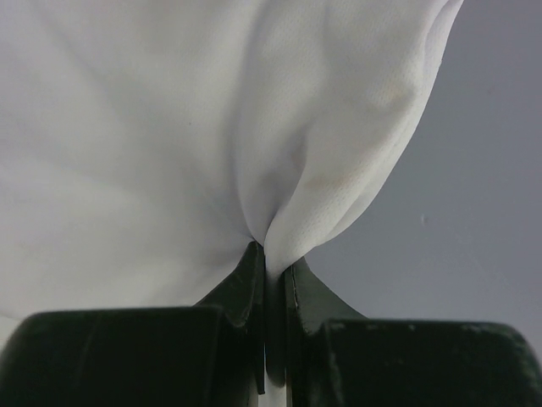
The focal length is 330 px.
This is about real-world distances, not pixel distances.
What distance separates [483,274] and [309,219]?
240 millimetres

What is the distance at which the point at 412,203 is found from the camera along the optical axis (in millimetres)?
314

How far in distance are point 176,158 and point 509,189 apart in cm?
24.9

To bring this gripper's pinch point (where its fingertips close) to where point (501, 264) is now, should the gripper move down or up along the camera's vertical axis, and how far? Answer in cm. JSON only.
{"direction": "down", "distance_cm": 2.9}

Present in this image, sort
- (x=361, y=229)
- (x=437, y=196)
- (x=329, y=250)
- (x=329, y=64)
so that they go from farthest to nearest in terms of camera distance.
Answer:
(x=329, y=250) → (x=361, y=229) → (x=437, y=196) → (x=329, y=64)

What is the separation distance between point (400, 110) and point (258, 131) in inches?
2.29

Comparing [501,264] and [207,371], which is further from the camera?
[501,264]

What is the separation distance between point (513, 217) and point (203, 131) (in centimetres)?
24.8

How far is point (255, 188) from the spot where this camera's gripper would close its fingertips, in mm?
28

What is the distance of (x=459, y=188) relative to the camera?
28.1 cm

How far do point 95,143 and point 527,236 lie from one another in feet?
0.99

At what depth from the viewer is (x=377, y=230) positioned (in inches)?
13.67

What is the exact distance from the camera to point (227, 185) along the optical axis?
0.16 meters

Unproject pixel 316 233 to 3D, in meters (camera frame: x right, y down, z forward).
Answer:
(0.014, 0.009, 0.120)

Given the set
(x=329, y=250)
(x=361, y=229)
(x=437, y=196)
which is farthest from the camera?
(x=329, y=250)

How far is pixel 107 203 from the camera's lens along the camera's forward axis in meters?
0.17

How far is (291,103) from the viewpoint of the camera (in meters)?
0.14

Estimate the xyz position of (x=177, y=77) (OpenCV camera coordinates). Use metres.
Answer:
(-0.043, -0.056, 0.143)

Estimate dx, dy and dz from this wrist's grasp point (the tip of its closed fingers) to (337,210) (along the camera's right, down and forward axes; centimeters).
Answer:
(2.3, -1.7, -2.6)

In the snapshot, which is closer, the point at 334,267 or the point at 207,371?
the point at 207,371

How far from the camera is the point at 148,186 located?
0.17 metres

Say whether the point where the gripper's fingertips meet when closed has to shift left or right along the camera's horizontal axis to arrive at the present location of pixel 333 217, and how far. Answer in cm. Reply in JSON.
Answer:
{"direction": "right", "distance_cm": 2.2}

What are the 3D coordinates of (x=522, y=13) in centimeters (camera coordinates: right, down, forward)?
(16.8, -13.4, 22.6)

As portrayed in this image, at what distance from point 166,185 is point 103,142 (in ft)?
0.12

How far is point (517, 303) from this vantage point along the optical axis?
0.27m

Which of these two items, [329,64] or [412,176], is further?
[412,176]

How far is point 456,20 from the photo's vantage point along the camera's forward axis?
252 millimetres
